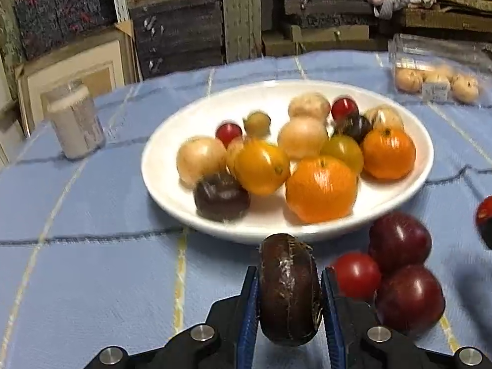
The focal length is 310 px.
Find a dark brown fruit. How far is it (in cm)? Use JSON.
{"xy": [289, 292], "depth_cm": 9.9}
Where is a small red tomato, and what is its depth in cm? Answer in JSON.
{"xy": [355, 275], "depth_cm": 15.7}
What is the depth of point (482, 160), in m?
0.283
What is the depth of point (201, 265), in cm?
20.0
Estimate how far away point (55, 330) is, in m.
0.152
